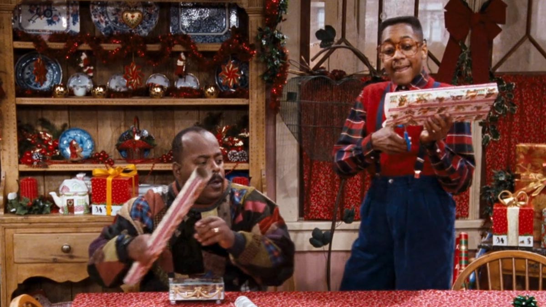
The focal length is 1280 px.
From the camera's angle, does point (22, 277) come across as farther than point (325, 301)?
Yes

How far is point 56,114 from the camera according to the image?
6914mm

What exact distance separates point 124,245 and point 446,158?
100cm

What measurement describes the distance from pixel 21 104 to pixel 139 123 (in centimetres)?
67

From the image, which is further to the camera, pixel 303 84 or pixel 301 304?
pixel 303 84

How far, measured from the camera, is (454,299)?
3344 millimetres

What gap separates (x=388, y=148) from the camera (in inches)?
152

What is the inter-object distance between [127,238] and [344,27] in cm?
351

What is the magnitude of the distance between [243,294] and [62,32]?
3.45 meters

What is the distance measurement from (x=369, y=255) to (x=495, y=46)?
3176mm

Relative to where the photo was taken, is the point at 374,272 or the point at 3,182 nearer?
the point at 374,272

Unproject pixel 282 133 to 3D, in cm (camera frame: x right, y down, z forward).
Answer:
(5, -11, 700)

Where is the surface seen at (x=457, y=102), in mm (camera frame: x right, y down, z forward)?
(495, -138, 3422)

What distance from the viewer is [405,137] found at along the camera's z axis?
12.6ft

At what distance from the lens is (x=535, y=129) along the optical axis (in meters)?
7.08

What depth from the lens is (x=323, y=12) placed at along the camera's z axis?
6.92 metres

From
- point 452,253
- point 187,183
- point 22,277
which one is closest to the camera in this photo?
point 187,183

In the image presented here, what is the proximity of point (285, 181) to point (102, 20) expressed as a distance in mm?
1362

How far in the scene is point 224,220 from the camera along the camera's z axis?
4.04 m

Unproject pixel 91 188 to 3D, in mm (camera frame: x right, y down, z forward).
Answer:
(-937, 181, 6574)

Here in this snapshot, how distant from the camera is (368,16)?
6.98 m

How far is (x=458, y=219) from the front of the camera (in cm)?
730

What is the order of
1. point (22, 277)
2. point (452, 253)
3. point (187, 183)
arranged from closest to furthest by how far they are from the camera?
point (187, 183) → point (452, 253) → point (22, 277)
